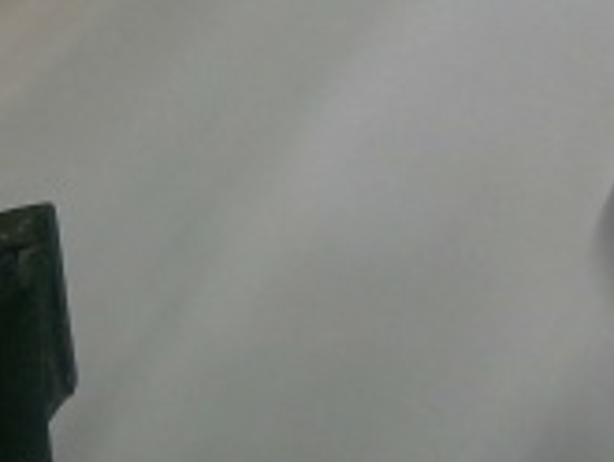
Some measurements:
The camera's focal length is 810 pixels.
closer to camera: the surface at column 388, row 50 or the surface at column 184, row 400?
the surface at column 184, row 400
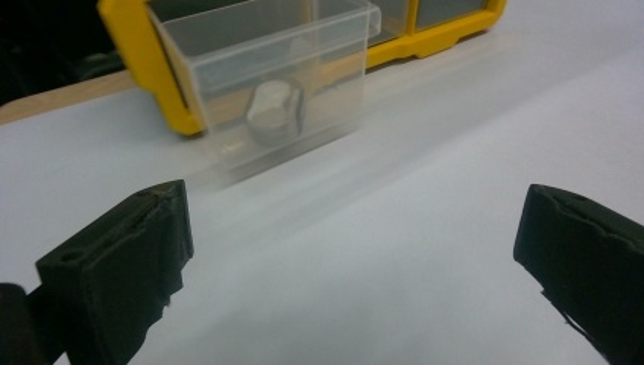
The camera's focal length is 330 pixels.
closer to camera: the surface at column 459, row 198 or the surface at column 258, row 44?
the surface at column 258, row 44
